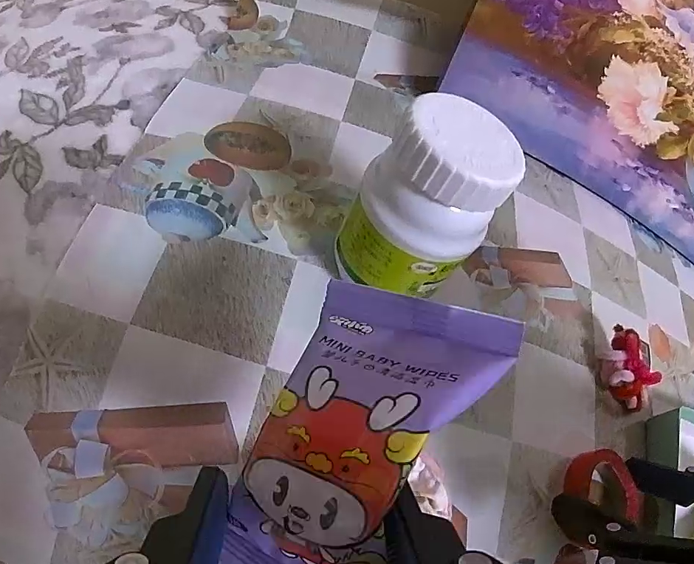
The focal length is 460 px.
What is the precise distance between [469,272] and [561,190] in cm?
15.1

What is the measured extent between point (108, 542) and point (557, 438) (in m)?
0.23

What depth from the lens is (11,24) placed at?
0.969 feet

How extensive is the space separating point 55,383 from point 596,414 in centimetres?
29.9

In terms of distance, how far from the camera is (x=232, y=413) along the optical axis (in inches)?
7.29

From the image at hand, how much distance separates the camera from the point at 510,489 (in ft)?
0.67

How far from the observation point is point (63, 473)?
149 millimetres

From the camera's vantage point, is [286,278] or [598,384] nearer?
[286,278]

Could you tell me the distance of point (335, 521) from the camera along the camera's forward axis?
3.51 inches

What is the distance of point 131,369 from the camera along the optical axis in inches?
7.15

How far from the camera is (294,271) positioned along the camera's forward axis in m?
0.23

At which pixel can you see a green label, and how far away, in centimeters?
(400, 255), 18.8 centimeters

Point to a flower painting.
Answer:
(690,55)

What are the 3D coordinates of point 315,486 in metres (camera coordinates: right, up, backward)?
(-0.006, -0.045, -0.093)

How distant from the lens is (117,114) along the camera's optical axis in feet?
0.84

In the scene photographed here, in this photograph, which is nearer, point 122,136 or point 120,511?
point 120,511

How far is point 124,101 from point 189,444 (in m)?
0.23

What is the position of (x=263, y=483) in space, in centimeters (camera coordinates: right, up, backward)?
(-1.9, -4.7, -9.8)

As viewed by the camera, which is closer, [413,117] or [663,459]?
[413,117]
